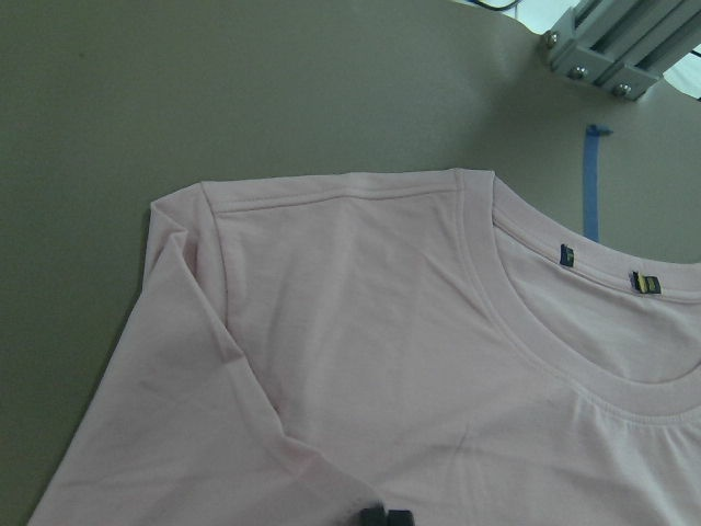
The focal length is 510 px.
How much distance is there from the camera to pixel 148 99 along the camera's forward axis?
23.8cm

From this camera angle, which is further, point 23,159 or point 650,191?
point 650,191

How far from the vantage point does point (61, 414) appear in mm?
187

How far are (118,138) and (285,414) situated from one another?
14.2cm

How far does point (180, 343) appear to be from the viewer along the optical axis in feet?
0.679

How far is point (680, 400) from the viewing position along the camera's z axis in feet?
0.880

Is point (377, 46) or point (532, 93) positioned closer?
point (377, 46)

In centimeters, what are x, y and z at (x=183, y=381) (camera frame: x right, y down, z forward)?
(-6.6, 4.6, 20.2)

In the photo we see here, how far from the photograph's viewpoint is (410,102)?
283 millimetres

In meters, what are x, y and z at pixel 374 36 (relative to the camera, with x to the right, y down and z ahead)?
(0.013, -0.131, 0.291)

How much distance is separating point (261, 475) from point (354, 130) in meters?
0.170

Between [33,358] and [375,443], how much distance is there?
138mm

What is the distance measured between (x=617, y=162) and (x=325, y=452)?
247 mm

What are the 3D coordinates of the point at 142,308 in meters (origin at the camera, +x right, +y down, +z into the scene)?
(-0.085, 0.017, 0.208)

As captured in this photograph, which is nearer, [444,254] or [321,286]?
[321,286]

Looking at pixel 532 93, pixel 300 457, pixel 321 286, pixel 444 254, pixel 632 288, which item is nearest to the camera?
pixel 300 457

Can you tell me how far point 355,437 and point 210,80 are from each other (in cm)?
18.2

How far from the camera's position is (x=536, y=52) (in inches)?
12.73

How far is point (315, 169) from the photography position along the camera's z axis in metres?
0.252

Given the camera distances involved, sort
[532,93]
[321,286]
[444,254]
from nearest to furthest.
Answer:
[321,286]
[444,254]
[532,93]

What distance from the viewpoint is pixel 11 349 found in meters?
0.190

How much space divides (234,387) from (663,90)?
1.124ft

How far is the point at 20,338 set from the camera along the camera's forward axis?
0.192 metres
